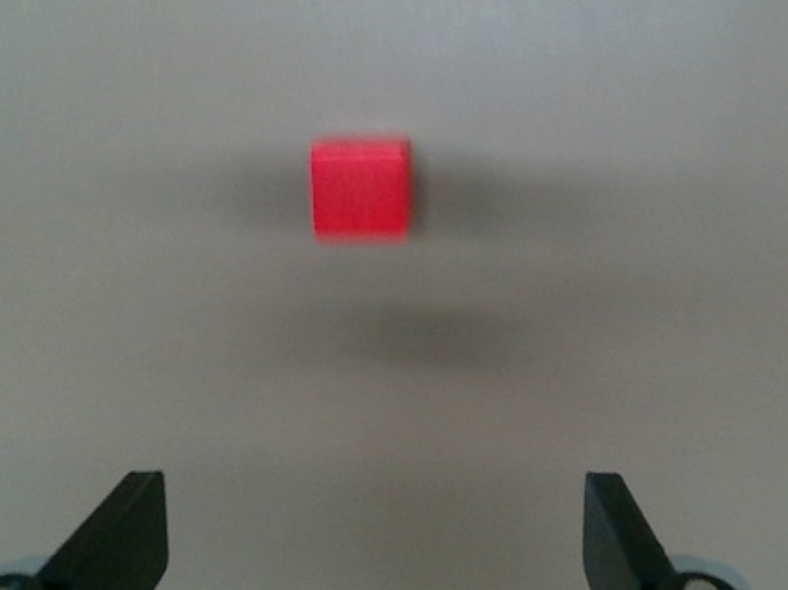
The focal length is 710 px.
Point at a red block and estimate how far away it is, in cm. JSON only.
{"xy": [361, 174], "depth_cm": 36.8}
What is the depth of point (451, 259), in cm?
41.7
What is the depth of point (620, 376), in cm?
42.7
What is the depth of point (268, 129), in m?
0.405
